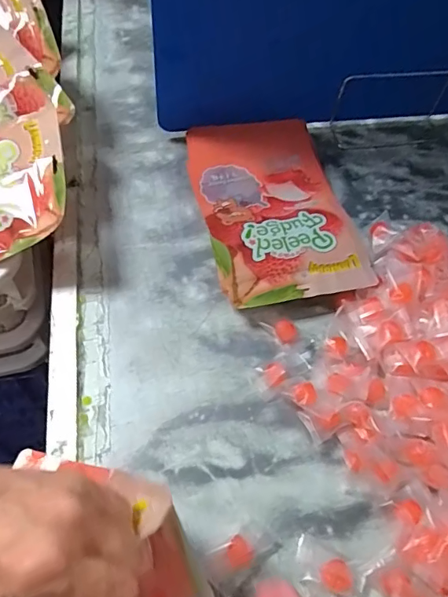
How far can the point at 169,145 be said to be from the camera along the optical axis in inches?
23.68

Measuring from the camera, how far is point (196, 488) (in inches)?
15.06

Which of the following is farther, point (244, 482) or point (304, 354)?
point (304, 354)

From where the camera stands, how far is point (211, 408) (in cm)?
41.9

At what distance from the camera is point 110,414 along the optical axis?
411 mm

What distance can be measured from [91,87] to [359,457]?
0.586m

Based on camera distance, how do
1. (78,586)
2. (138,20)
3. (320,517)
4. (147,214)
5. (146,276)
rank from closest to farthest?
(78,586) < (320,517) < (146,276) < (147,214) < (138,20)

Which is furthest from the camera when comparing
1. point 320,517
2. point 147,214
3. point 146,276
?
point 147,214

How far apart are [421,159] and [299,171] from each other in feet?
0.591

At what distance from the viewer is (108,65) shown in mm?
681

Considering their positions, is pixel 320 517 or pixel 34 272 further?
pixel 34 272

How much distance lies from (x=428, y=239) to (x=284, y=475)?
27.9 centimetres

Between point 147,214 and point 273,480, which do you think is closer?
point 273,480

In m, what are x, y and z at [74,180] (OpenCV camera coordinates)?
(-0.178, -0.141, 0.553)

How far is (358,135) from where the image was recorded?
2.075 feet

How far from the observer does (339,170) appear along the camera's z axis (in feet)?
1.945

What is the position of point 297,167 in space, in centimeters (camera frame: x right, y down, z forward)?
(9.0, -16.0, 56.7)

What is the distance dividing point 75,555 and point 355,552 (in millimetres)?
253

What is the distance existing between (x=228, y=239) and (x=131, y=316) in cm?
12.6

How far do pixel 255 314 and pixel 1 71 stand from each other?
1.277ft

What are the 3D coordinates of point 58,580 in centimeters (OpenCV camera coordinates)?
(-6.7, 11.4, 18.8)

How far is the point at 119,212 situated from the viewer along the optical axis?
0.536 meters

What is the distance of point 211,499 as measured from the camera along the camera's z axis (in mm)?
379
